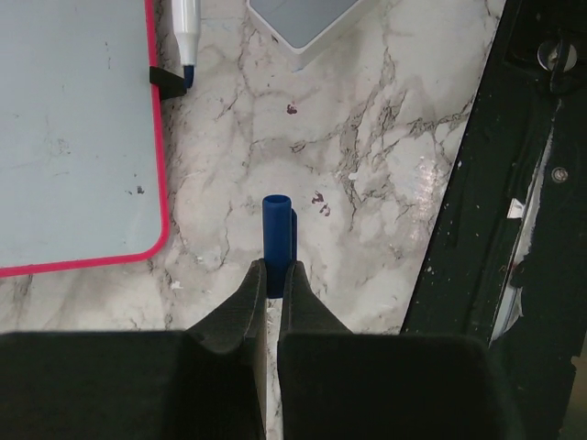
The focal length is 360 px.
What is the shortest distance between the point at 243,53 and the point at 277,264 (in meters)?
0.239

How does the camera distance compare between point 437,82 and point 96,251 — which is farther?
point 437,82

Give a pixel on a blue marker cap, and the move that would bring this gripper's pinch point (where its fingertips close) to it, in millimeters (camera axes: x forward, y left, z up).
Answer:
(278, 229), offset (-15, 0, 17)

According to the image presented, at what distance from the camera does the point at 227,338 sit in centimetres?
7.1

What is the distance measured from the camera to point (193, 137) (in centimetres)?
30.2

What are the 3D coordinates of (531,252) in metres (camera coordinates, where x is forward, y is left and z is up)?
(0.270, -0.178, -0.021)

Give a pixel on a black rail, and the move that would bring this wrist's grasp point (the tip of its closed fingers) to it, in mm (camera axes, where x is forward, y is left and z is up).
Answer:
[514,183], offset (131, -178, 51)

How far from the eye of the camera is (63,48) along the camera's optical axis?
245mm

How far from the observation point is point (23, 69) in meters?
0.231

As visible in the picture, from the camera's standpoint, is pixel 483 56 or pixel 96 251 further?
pixel 483 56

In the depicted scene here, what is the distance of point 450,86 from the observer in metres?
0.295

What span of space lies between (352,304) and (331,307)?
0.016 m

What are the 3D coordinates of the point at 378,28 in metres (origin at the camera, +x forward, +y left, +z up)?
(0.305, -0.070, 0.168)

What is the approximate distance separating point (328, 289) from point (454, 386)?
0.250m

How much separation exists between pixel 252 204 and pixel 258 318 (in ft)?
0.683

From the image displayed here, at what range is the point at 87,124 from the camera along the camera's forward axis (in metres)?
0.251

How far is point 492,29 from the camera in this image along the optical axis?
29.9 cm

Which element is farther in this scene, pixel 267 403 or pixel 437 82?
pixel 437 82

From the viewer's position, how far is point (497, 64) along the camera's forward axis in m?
0.295
